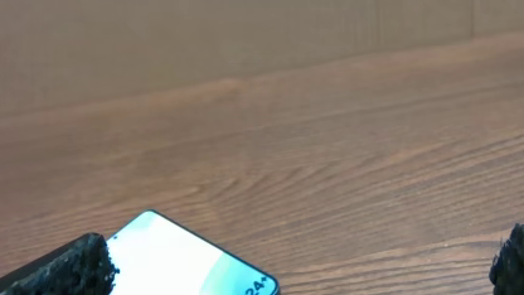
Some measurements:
How far ahead, along the approach direction, is the phone from the gripper fingers? Answer in millimeters. Tell me briefly. Answer: I'd say 129 mm.
Tell me which way, left or right, the TCP should go for the phone. Tell me briefly. Answer: I'd say left.
Which way in the onboard image, up or down, gets the tool pointing at the phone? Tell me briefly. Answer: I'd say down.
